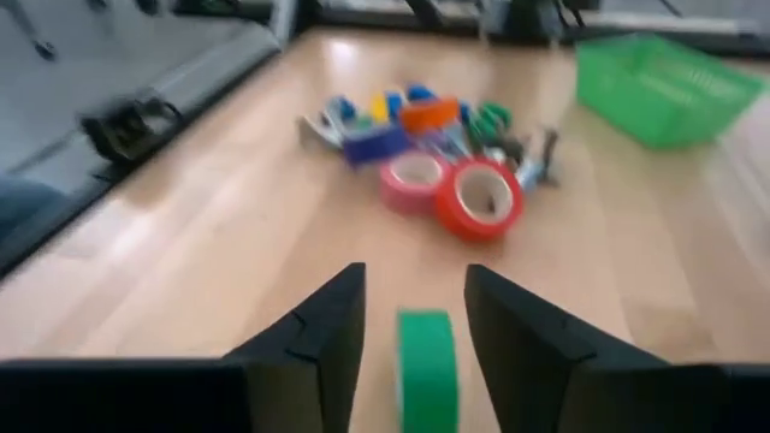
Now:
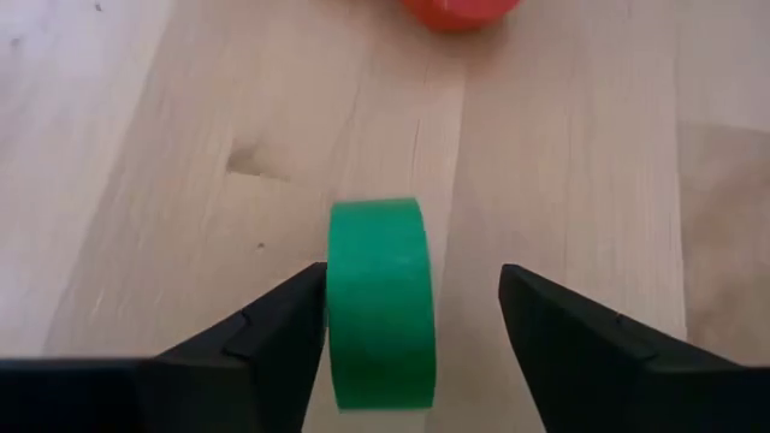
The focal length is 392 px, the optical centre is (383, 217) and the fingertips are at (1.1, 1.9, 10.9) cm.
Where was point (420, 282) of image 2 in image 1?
[448, 347]
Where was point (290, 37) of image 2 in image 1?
[374, 238]
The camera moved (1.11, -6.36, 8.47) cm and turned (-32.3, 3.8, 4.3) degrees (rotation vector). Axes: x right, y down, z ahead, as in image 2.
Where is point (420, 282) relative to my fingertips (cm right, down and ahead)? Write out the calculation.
Match in image 1: (448, 347)
Lens distortion: small
Without the rotation = (448, 347) rotated by (32.3, -3.8, -4.3) degrees = (421, 115)
Disparity in y = 115 - 282 = -167 px
Pixels from centre = 115 - 217 = -102 px
Depth = (focal length * move down - pixels from centre * move ahead) / disparity = (392 * (-6.36) - (-102) * 8.47) / (-167) = (-2493.12 - (-863.94)) / (-167) = -1629.18 / (-167) = 9.8 cm
Right of the camera = (x - centre x) * depth / focal length = (420 - 383) * 9.8 / 392 = 0.9 cm
Down from the camera = (y - centre y) * depth / focal length = (282 - 217) * 9.8 / 392 = 1.6 cm
Offset = (right, down, depth) - fingertips = (0.9, 1.6, 9.8) - (1.1, 1.9, 10.9) = (-0.2, -0.3, -1.1) cm
If I closed now, would that point be between the fingertips? yes
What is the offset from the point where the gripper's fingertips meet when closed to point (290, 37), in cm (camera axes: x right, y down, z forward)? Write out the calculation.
Match in image 1: (374, 238)
Lens distortion: small
Without the rotation = (374, 238) rotated by (32.3, -3.8, -4.3) degrees = (336, -1)
Disparity in x = 336 - 290 = 46 px
Pixels from centre = 336 - 383 = -47 px
Depth = (focal length * move right - pixels from centre * move ahead) / disparity = (392 * 1.11 - (-47) * 8.47) / 46 = (435.12 - (-398.09)) / 46 = 833.21 / 46 = 18.1 cm
Right of the camera = (x - centre x) * depth / focal length = (290 - 383) * 18.1 / 392 = -4.3 cm
Down from the camera = (y - centre y) * depth / focal length = (37 - 217) * 18.1 / 392 = -8.3 cm
Offset = (right, down, depth) - fingertips = (-4.3, -8.3, 18.1) - (1.1, 1.9, 10.9) = (-5.4, -10.2, 7.2) cm
If I closed now, would that point be between the fingertips? no
